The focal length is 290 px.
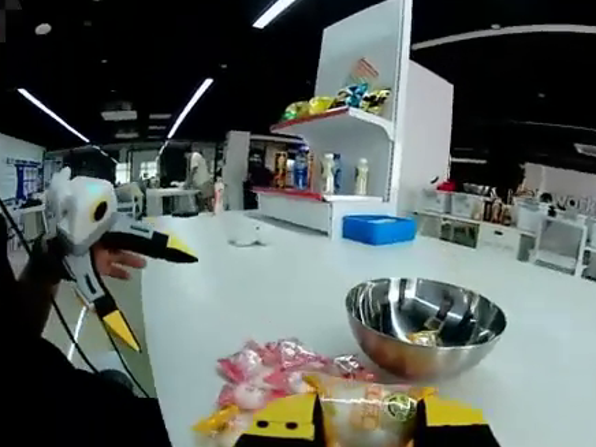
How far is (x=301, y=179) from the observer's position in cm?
139.3

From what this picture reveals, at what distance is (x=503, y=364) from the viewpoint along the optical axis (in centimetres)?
29.1

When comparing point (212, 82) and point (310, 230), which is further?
point (212, 82)

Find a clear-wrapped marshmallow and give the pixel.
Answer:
[372,420]

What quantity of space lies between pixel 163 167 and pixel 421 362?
7.804m

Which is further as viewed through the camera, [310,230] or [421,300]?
[310,230]

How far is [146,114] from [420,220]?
648.0cm

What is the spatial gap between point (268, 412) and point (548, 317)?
2.060 ft

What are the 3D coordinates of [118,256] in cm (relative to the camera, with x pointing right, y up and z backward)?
(-25.1, -3.5, -33.8)

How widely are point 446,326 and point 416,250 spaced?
691 mm

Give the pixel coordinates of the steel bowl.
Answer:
(425, 326)

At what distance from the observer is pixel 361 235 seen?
3.556 feet

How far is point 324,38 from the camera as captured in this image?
1709mm

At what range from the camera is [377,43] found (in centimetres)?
131.2

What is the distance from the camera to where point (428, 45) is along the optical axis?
261.9 cm

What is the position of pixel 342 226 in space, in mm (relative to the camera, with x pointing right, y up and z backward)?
(181, -11, -1169)

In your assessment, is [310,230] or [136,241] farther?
[310,230]

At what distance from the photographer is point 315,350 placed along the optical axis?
37.0cm

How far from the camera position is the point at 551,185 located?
5.369m

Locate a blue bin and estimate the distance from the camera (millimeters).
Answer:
(379,228), 1033 millimeters
